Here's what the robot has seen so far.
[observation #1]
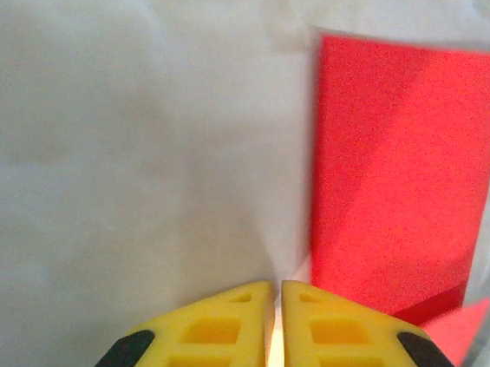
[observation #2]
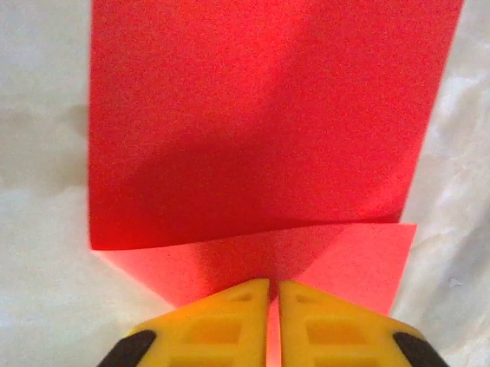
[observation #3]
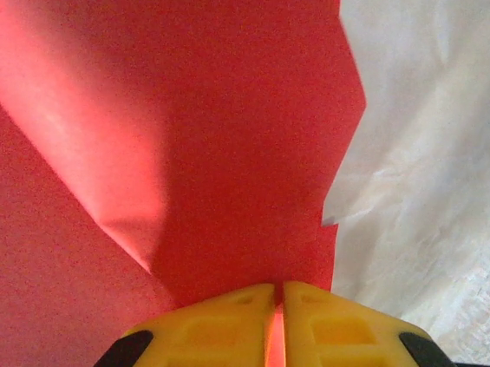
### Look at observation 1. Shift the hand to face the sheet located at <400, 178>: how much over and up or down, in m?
Roughly 0.042 m right and 0.020 m up.

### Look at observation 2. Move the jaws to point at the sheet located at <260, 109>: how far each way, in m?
0.003 m left and 0.051 m up to line up with the sheet located at <260, 109>.

